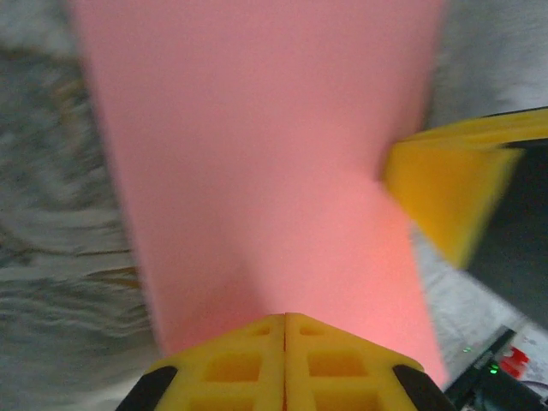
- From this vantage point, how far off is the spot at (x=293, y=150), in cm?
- approximately 8.5 cm
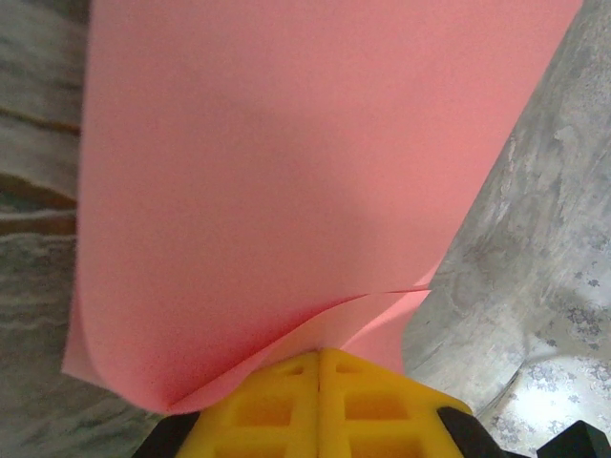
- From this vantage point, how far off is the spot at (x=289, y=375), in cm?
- approximately 7.5 cm
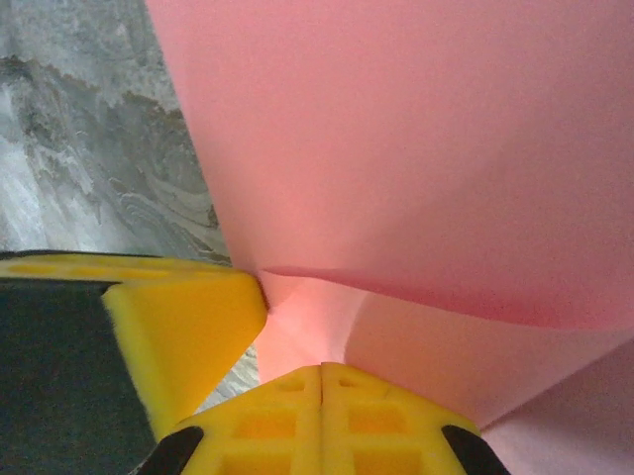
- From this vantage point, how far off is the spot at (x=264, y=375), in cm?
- approximately 12.3 cm
